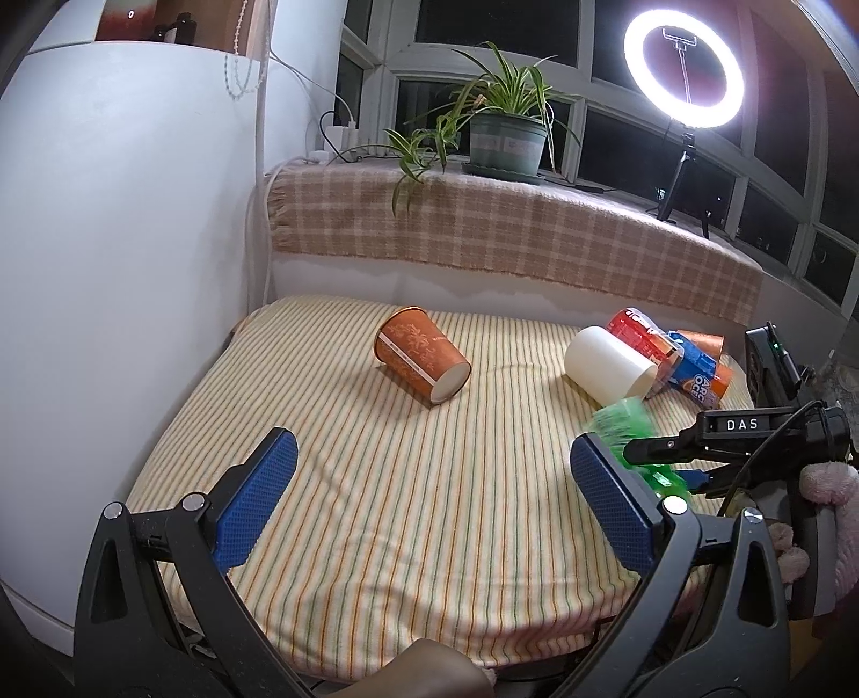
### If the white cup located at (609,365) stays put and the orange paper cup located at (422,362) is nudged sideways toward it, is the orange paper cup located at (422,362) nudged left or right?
Right

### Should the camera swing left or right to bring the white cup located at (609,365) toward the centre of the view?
Right

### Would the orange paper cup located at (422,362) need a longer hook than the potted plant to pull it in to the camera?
No

